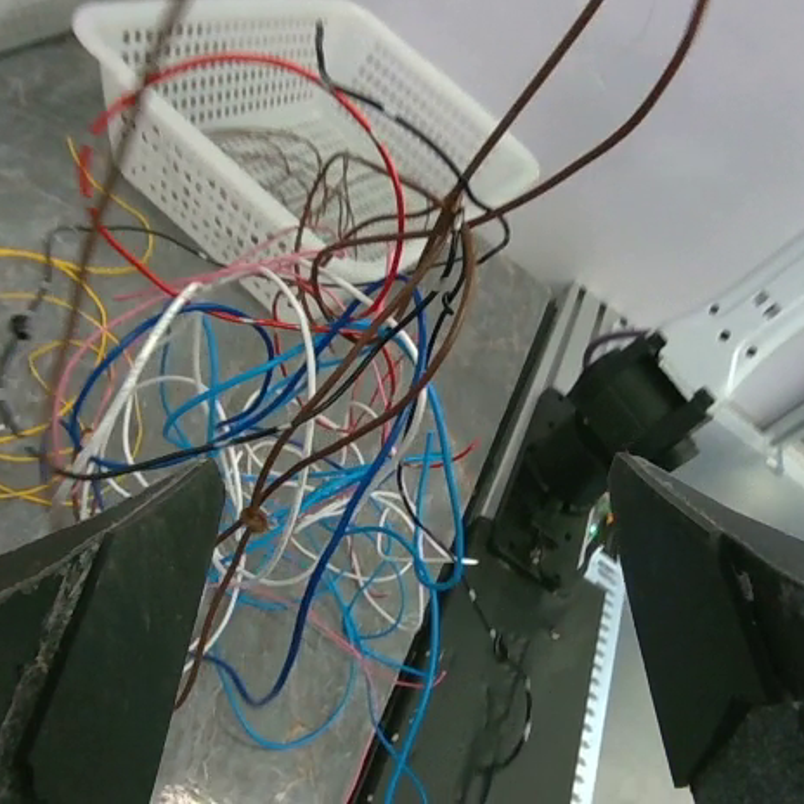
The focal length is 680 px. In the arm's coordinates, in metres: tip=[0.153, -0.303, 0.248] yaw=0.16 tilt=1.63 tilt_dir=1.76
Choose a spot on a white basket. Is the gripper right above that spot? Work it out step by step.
White basket: pixel (191, 179)
Going straight down, the gripper lands at: (169, 757)
Gap right in the picture ~ -0.083 m (as if seen from straight overhead; perspective puts the point's pixel right of the landing spot)
Gap up in the picture ~ 0.320 m
Picture right, in the arm's axes = (cos(yaw), sin(yaw)) = (cos(0.16), sin(0.16)) = (0.987, 0.159)
Picture up, in the arm's axes = (-sin(yaw), cos(yaw)) = (-0.159, 0.987)
Move = gap right * picture right + gap up * picture up = -0.083 * (0.987, 0.159) + 0.320 * (-0.159, 0.987) = (-0.133, 0.303) m
Goal = tip + move = (0.153, -0.303) + (-0.133, 0.303) = (0.020, 0.000) m
Length of the move = sqrt((-0.133)**2 + 0.303**2) = 0.331 m
Lined up (within 0.02 m)? 0.331 >= 0.02, so no
